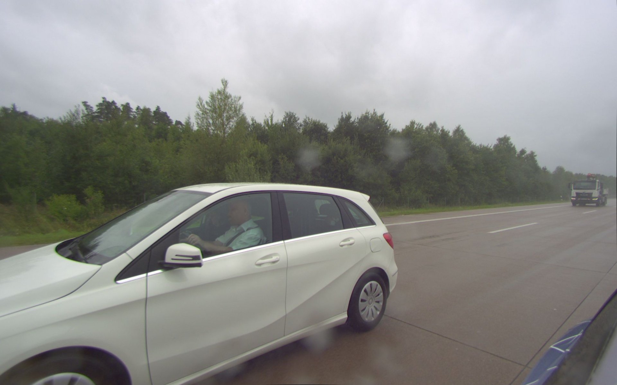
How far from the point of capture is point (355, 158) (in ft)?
122

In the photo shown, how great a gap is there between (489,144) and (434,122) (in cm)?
1261

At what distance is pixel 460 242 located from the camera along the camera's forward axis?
30.1ft

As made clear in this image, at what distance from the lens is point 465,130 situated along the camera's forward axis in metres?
70.9

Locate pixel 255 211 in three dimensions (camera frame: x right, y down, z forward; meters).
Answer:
(-0.41, 0.18, 2.72)

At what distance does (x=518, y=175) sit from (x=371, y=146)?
47777 millimetres

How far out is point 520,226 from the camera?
13.1 metres

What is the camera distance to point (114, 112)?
21763mm

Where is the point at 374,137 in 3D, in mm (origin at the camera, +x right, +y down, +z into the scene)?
(11164, -7910, 50623)

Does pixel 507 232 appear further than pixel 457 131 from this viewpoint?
No

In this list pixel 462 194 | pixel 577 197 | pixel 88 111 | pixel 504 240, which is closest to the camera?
pixel 504 240

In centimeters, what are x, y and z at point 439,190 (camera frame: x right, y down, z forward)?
(2075, 30, 4896)

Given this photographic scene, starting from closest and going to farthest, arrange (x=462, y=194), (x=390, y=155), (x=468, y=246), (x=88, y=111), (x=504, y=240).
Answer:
(x=468, y=246)
(x=504, y=240)
(x=88, y=111)
(x=390, y=155)
(x=462, y=194)

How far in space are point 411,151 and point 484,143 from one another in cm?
3258

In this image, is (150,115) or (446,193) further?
(150,115)

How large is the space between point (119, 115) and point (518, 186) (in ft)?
262

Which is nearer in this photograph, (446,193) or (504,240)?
(504,240)

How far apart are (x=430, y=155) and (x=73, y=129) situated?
4688 cm

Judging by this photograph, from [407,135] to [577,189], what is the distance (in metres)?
25.5

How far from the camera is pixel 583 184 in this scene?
119 ft

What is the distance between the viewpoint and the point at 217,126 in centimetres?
2567

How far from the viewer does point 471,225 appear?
13.7 metres

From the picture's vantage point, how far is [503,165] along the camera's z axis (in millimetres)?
66732
